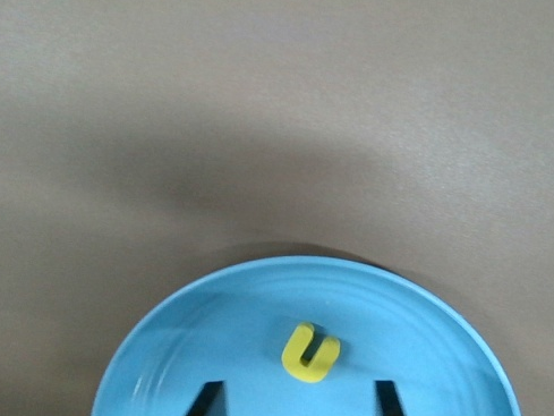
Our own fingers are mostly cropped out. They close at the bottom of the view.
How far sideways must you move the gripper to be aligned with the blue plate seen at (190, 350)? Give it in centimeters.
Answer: Roughly 5.3 cm left.
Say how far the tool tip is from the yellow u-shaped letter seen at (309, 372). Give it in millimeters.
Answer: Roughly 31 mm.
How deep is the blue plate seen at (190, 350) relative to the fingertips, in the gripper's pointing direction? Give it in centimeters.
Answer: Around 4.2 cm forward.
